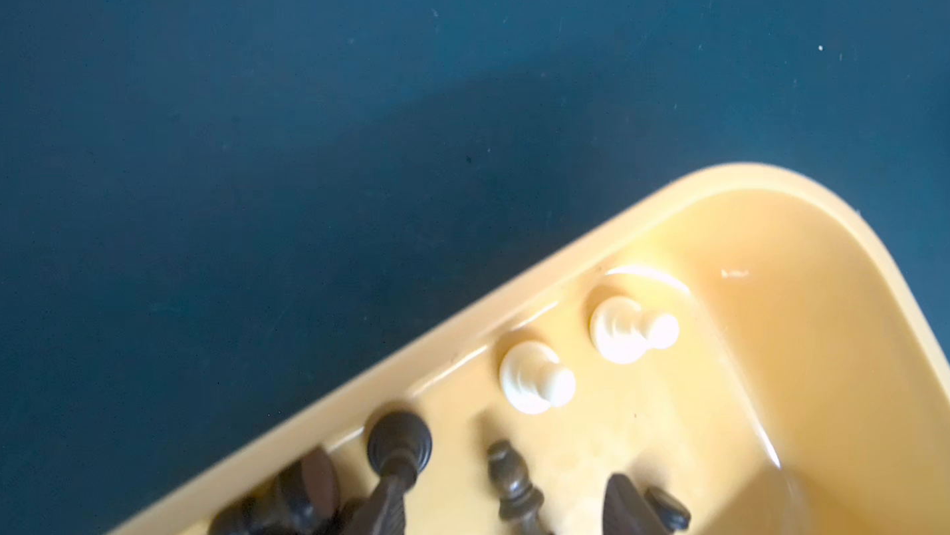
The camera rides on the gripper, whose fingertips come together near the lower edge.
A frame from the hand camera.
From the fingertips, the distance to the white pawn near (x=629, y=331) comes to 0.074 metres.
